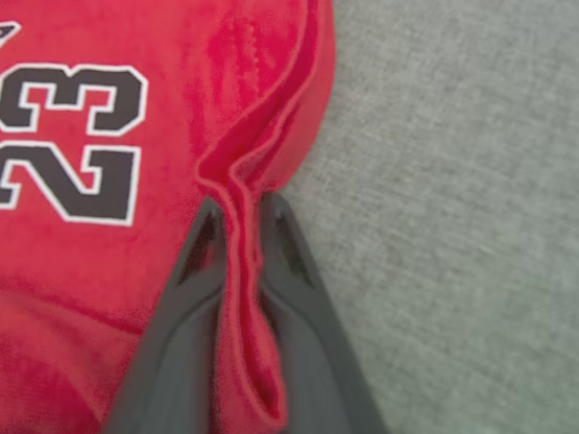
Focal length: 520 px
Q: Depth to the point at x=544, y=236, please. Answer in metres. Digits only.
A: 0.114
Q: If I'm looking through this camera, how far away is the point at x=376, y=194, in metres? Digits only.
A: 0.114
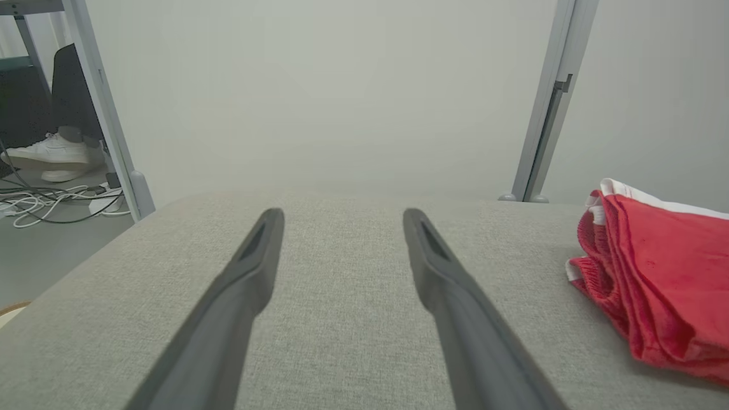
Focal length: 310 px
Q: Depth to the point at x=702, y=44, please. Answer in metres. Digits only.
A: 0.551
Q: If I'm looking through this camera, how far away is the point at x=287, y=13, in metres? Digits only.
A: 0.611
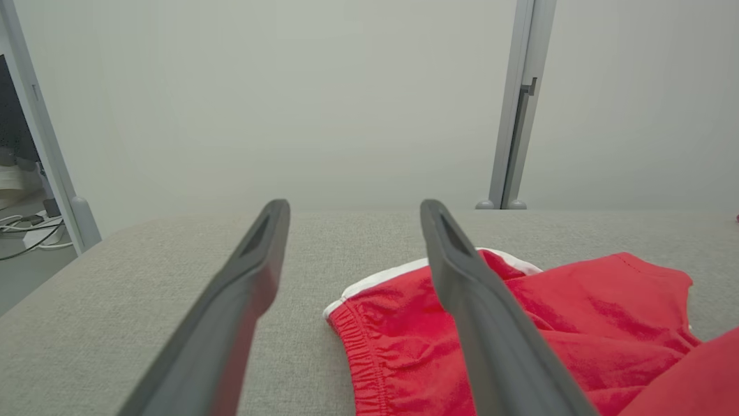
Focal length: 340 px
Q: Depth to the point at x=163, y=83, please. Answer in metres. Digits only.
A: 0.688
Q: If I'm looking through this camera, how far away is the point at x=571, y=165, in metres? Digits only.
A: 0.737
